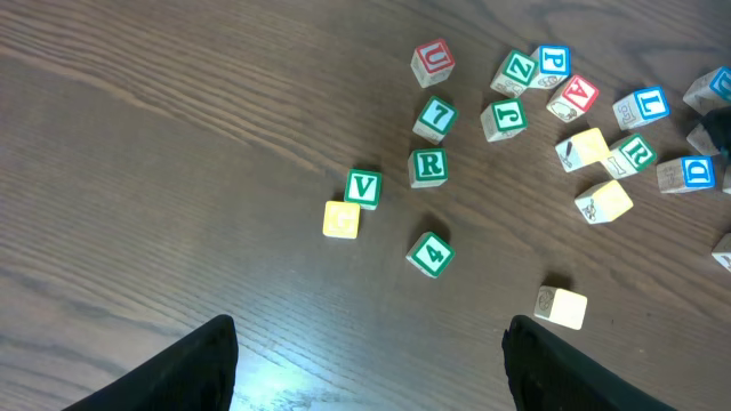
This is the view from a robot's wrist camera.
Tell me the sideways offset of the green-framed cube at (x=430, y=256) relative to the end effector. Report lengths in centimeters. 5.5 centimetres right.
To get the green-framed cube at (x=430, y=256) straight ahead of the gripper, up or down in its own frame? Down.
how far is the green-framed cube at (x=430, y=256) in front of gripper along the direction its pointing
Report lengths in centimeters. Approx. 20.5 centimetres.
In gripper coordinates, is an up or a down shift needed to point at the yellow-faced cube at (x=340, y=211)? Down.
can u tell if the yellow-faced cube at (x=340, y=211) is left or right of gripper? Left.
